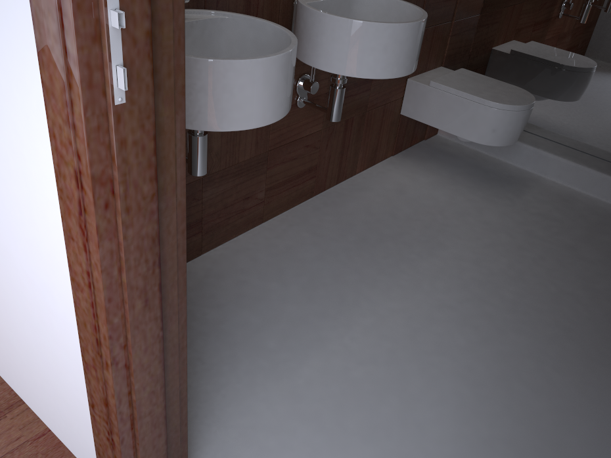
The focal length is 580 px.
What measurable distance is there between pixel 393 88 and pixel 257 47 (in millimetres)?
1204

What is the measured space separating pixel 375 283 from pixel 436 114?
1015 mm

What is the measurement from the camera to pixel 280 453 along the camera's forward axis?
1.46 m

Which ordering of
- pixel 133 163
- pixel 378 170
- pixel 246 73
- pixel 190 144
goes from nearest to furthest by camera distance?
pixel 133 163, pixel 246 73, pixel 190 144, pixel 378 170

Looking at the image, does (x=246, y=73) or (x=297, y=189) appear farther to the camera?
(x=297, y=189)

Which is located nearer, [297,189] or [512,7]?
[297,189]

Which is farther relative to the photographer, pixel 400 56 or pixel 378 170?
pixel 378 170

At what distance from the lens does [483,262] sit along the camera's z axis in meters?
2.25

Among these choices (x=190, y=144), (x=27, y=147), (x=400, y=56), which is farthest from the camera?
(x=400, y=56)

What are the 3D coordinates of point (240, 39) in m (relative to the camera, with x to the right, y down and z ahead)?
(-0.18, -0.52, 1.60)

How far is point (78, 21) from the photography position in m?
0.63

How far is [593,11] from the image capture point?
2662 mm

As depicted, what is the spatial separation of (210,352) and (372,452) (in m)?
0.54

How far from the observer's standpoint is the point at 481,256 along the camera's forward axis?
228 centimetres

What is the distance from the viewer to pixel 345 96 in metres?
2.37

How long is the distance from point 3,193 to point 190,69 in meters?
0.45

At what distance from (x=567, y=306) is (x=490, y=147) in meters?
1.23

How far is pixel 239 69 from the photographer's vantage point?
4.15 ft

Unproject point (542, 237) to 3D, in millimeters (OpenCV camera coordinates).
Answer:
(1002, 35, 2449)

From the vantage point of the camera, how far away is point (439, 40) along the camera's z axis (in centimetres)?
279

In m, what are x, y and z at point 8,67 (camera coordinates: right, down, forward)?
(-0.44, -0.24, 0.87)

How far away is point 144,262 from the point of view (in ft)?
2.79

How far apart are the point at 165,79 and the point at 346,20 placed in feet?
3.37
